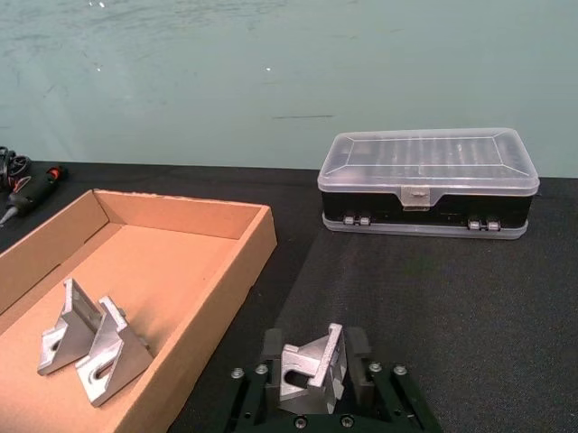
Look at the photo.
> depth of pixel [223, 16]
1: 0.61 meters 2: 0.20 meters 3: 0.12 meters 4: 0.35 meters
1
> What's the z-distance of pixel [13, 353] from the camera?
1: 0.25 meters 2: 0.44 meters
1
> which is nearer, pixel [160, 198] or pixel [169, 129]
1: pixel [169, 129] 2: pixel [160, 198]
2
> Give me the depth of pixel [352, 303].
1: 0.24 meters 2: 0.17 meters
1
> what is distance of pixel [345, 179] to the camera
1: 0.17 meters 2: 0.28 meters 3: 0.79 meters 4: 0.47 meters
2
> what is distance between pixel [352, 303] and pixel [223, 16]
1: 0.13 meters 2: 0.06 meters 3: 0.27 meters 4: 0.56 meters
4
